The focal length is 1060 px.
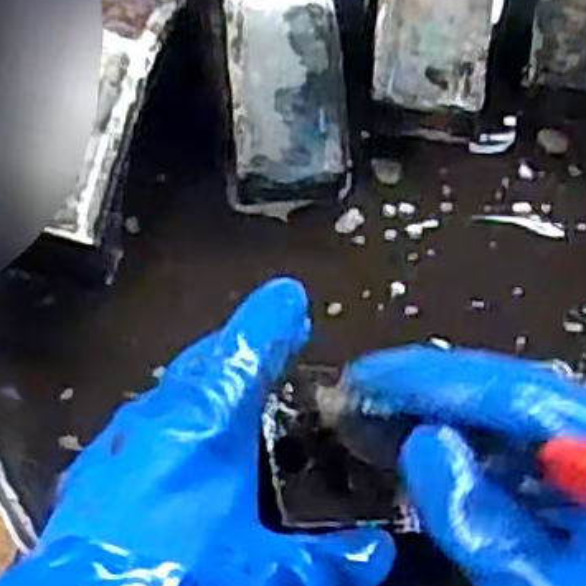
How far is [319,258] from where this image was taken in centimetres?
58.1

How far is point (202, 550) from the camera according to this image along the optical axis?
1.264ft

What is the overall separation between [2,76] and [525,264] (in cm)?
29.1

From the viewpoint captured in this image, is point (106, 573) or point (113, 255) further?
point (113, 255)

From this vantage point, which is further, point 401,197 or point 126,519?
point 401,197

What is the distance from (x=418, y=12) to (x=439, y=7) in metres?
0.01

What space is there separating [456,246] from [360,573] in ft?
0.69

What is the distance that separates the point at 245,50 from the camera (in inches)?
22.70

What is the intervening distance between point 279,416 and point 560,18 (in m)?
0.29

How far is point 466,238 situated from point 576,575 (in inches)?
11.83

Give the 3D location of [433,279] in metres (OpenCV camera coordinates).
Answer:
(0.076, -0.007, 0.569)

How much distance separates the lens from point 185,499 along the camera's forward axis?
39.1cm

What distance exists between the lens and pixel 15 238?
0.55m

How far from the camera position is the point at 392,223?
0.59m

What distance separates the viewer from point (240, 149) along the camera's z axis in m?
0.57

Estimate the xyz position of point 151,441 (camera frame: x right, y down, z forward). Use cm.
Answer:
(-5.4, 5.7, 40.4)

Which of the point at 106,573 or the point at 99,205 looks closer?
the point at 106,573

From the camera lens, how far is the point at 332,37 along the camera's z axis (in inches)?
22.92

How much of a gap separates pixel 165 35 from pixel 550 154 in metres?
0.22

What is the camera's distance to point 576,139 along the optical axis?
61.0cm

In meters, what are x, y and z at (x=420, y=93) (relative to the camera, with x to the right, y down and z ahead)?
(0.070, -0.109, 0.591)
